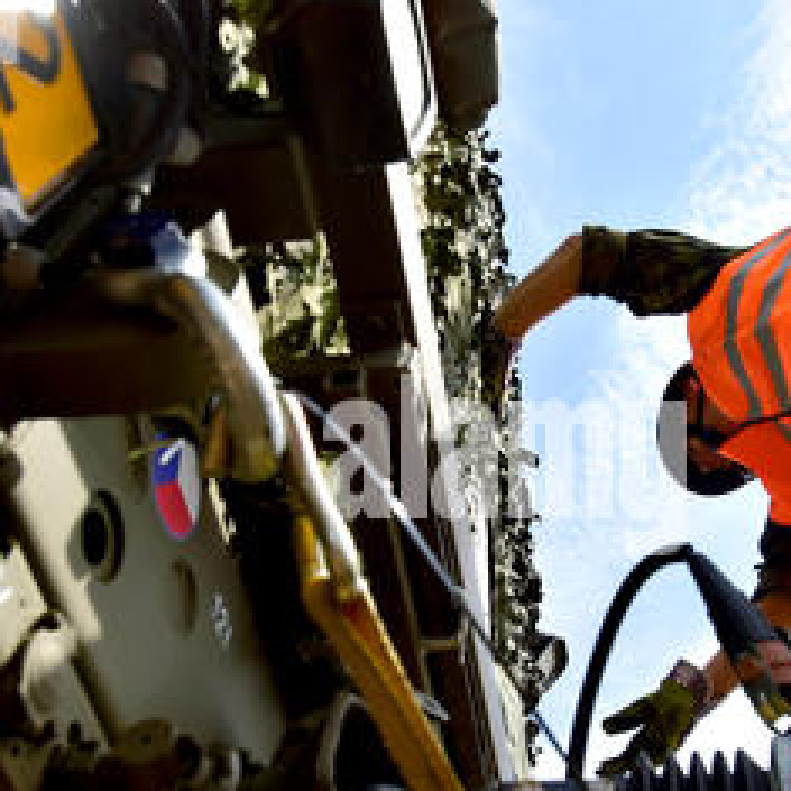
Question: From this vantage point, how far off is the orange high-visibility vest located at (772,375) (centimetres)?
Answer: approximately 141.3 centimetres

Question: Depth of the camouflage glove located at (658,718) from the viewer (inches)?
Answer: approximately 62.9 inches

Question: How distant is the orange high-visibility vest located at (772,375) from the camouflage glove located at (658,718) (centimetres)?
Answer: approximately 47.9 centimetres

